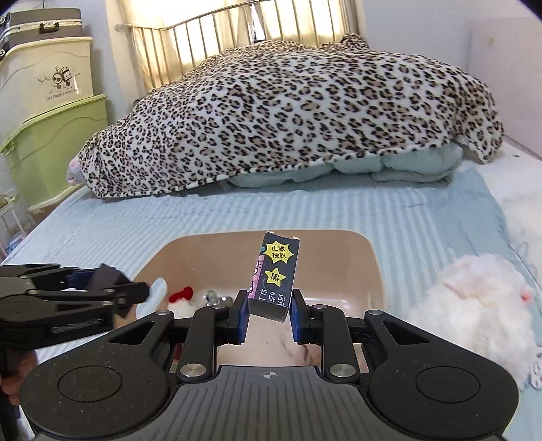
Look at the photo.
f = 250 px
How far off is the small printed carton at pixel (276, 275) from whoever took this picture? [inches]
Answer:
4.7in
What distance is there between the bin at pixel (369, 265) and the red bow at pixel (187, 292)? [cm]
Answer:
25.9cm
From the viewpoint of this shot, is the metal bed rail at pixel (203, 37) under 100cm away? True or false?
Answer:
false
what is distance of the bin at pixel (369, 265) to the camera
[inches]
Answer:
11.0in
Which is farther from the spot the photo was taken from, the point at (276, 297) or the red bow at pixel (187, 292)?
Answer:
the red bow at pixel (187, 292)
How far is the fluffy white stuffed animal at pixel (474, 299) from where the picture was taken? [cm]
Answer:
20.8cm
